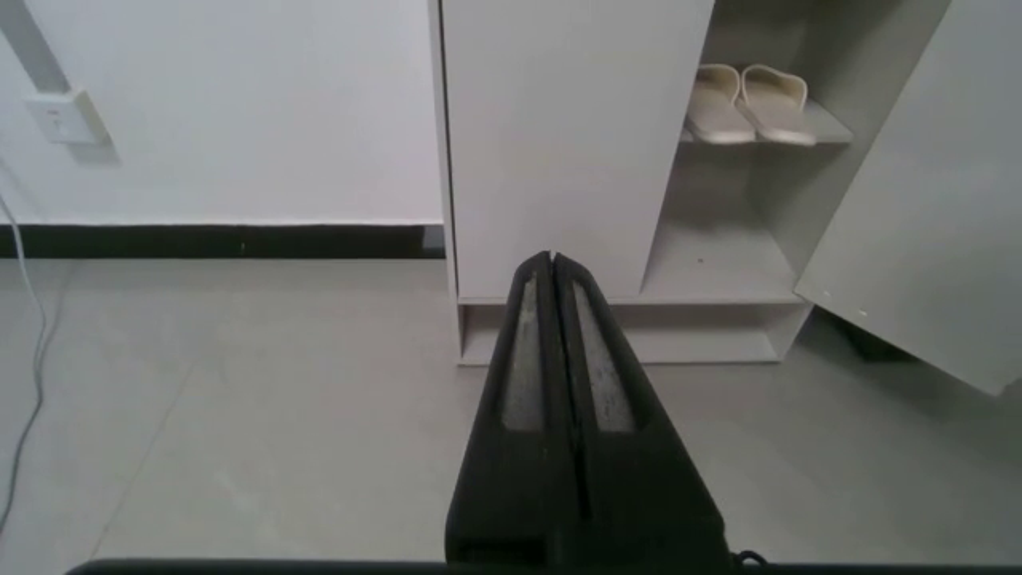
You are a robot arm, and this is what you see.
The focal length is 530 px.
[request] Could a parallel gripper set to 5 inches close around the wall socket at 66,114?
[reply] yes
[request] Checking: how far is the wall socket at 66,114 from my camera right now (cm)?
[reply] ~77 centimetres
